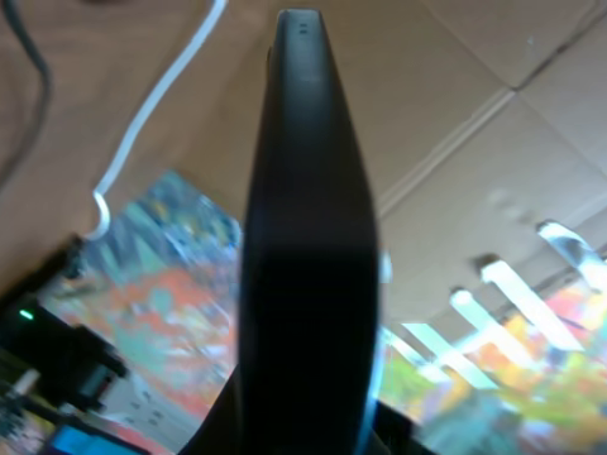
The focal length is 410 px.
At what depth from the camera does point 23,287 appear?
48.5cm

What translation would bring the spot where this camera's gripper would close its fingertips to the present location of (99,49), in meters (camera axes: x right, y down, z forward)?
(-0.141, -0.164, 0.194)

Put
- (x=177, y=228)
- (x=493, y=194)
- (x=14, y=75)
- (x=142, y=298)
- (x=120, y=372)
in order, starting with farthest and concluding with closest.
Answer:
(x=142, y=298), (x=177, y=228), (x=493, y=194), (x=120, y=372), (x=14, y=75)

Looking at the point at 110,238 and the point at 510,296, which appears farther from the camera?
the point at 110,238

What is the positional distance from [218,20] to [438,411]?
48.20 inches

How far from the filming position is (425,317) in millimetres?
1092

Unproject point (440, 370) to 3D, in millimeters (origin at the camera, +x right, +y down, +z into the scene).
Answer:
(380, 401, 1178)

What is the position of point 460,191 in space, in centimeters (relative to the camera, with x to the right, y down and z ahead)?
(33.3, -7.7, 90.4)

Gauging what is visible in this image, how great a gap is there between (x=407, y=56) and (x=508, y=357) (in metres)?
0.816

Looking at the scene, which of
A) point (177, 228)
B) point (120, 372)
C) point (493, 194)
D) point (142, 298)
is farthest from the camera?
point (142, 298)

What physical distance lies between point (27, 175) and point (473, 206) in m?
0.844

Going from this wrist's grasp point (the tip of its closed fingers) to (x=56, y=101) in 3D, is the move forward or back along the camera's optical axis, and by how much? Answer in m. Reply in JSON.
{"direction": "forward", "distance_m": 0.188}

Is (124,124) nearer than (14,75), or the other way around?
(14,75)

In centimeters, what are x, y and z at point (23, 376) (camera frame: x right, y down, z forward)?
(-31.2, 16.6, 43.1)

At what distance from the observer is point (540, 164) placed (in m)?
0.855

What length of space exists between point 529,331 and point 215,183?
0.858 meters

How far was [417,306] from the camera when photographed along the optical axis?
1.076 m

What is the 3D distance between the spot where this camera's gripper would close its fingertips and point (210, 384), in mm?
1384

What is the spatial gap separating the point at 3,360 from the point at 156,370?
3.270 ft

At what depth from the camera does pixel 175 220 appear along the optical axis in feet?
3.429

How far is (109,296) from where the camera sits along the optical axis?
1.209m

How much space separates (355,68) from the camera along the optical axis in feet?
2.630

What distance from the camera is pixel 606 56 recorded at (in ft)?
2.448

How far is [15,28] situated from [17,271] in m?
0.342

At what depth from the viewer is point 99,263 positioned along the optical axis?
3.776 ft

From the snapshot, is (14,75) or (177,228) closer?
(14,75)

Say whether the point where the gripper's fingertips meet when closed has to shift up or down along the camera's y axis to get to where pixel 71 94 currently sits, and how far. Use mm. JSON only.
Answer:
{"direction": "up", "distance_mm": 135}
